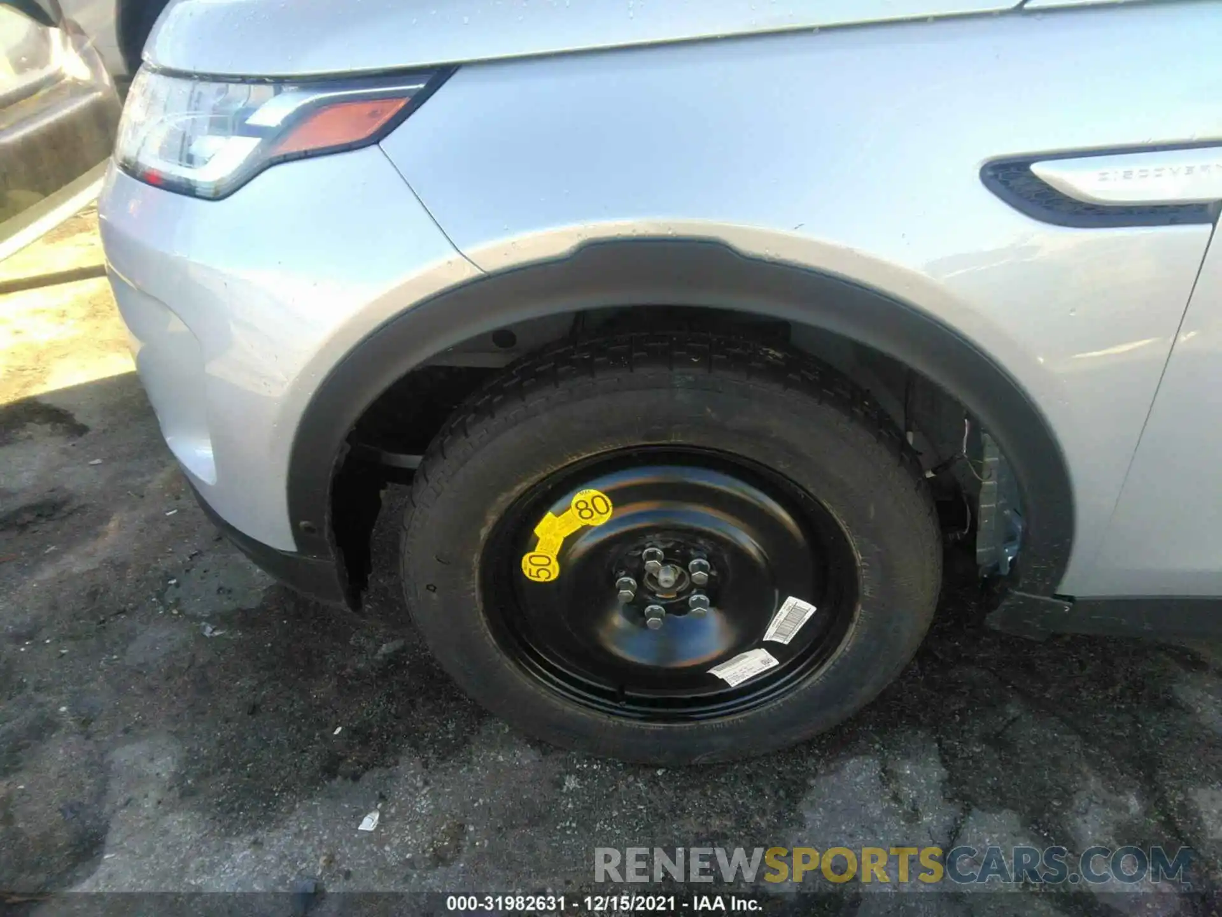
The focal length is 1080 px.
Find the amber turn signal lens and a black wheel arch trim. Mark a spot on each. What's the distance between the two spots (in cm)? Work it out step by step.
Amber turn signal lens: at (340, 125), depth ≈ 138.5 cm
Black wheel arch trim: at (685, 288), depth ≈ 136.5 cm
Difference across the image ≈ 49.1 cm
Depth difference = 138.5 − 136.5 = 2.0 cm
Total distance = √(difference across the image² + depth difference²) = √(49.1² + 2.0²) = 49.1 cm
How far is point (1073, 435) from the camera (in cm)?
141.1
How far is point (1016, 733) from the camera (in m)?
1.844
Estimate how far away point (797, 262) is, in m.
1.334
